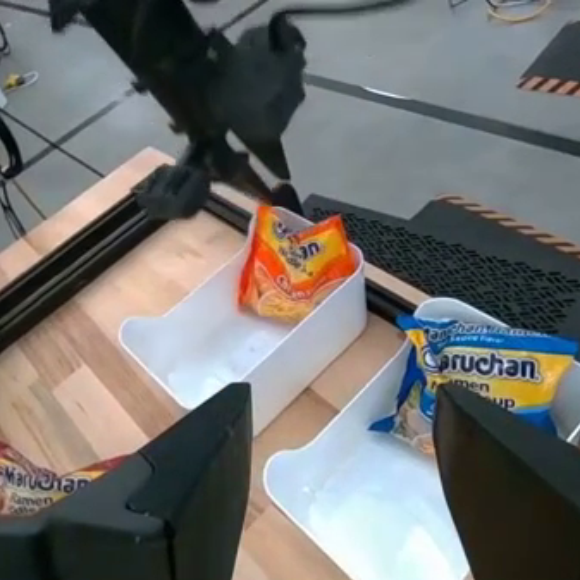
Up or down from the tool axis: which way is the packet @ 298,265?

down

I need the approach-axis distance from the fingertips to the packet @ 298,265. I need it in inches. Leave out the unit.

15.0

